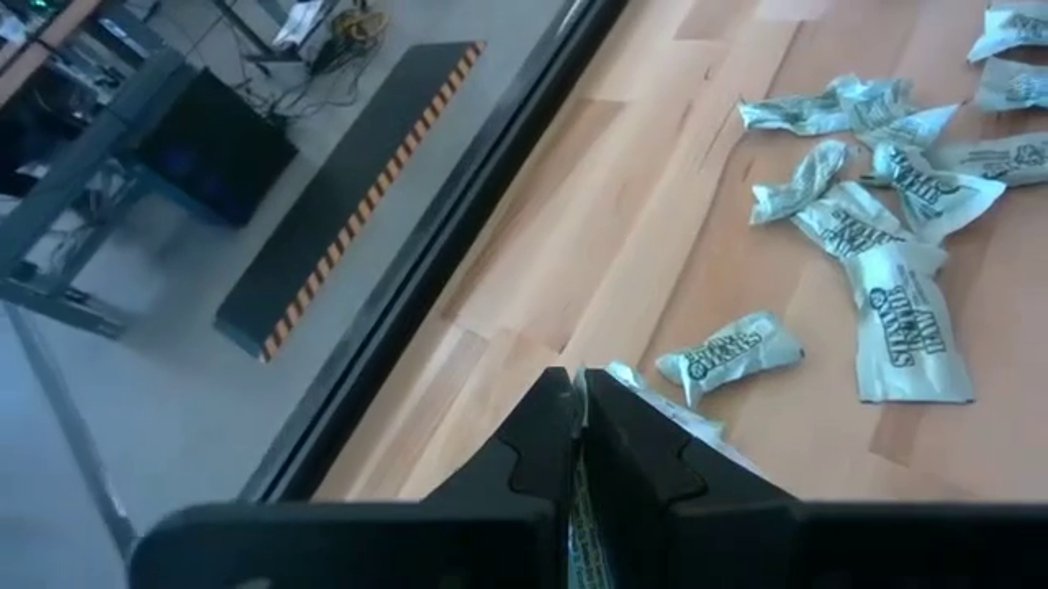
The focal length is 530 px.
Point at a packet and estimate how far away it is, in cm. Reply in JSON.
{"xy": [911, 368], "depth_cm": 18.7}
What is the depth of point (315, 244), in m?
1.971
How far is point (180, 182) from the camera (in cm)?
208.7
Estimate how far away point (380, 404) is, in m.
0.303
